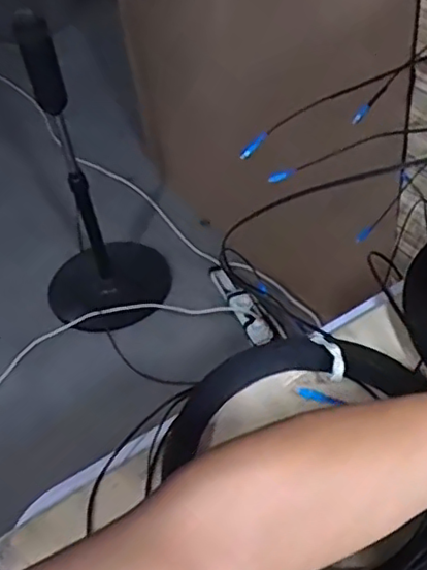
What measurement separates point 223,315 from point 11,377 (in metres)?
0.606

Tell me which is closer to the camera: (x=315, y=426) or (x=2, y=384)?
(x=315, y=426)

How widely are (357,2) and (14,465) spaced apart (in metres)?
1.499

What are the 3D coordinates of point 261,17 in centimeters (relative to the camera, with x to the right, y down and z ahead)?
(15.1, -81.4, 195.8)

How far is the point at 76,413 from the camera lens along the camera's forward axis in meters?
1.791

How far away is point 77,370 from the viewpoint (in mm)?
1809

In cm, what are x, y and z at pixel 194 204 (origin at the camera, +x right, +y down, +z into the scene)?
(-6.0, -27.3, 221.9)

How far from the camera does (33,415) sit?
5.802ft

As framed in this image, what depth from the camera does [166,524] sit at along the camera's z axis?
0.942 ft

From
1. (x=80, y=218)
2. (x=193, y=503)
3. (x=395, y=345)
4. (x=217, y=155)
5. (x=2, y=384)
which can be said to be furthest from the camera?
(x=217, y=155)

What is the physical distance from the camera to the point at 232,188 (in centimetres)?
203.6

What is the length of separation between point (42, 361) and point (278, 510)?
1624mm

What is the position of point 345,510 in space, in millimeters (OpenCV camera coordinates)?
(69, 117, 323)

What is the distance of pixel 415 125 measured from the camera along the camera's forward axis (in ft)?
3.634

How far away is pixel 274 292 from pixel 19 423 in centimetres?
78.1

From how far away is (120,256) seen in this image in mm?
2057

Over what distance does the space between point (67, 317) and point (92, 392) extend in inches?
14.65

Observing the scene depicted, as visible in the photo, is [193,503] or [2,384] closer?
[193,503]

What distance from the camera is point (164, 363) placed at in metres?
1.887

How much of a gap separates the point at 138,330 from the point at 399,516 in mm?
1580

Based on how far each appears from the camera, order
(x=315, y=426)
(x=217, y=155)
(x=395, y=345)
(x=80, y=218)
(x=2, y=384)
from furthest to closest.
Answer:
1. (x=217, y=155)
2. (x=80, y=218)
3. (x=2, y=384)
4. (x=395, y=345)
5. (x=315, y=426)

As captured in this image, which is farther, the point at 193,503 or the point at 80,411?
the point at 80,411

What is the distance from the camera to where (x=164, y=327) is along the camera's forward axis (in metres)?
1.884
